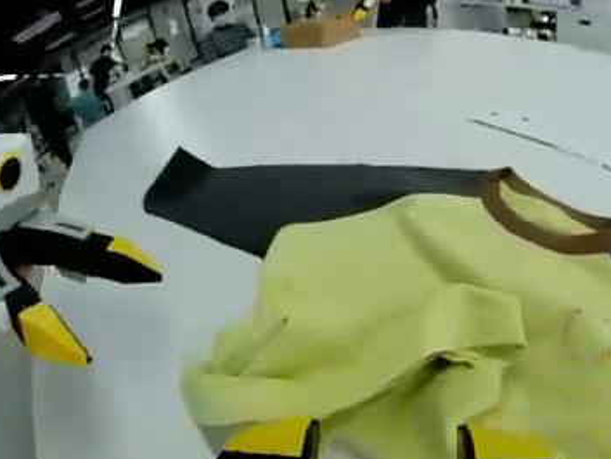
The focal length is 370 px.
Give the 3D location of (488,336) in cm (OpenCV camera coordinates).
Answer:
(8.9, 5.3, 15.9)

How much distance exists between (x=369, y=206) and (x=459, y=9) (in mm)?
2703

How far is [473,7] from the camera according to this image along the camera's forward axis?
7.266 feet

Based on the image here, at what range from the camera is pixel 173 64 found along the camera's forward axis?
16.418 feet

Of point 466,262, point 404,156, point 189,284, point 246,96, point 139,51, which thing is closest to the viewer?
point 466,262

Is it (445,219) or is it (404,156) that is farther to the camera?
(404,156)

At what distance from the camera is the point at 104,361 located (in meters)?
0.254

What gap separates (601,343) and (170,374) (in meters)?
0.254

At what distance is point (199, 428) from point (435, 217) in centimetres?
21.9

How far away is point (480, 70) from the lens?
56.7 cm

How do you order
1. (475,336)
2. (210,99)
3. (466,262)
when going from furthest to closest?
(210,99)
(466,262)
(475,336)

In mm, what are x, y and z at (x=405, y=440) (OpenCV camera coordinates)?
(42, 97, 144)

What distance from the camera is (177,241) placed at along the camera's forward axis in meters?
0.358

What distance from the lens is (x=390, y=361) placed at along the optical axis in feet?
0.515

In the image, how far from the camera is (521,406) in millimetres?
132

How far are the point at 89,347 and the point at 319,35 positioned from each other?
1.095 meters

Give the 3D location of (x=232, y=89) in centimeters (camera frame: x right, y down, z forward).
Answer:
(-20.1, -36.2, 90.0)

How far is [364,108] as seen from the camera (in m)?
0.511

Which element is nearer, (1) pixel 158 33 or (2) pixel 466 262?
(2) pixel 466 262

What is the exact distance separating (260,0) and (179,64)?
5.851 feet

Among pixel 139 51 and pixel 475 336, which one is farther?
pixel 139 51

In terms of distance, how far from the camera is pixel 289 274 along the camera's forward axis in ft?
0.845

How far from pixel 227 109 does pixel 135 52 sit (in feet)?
18.442
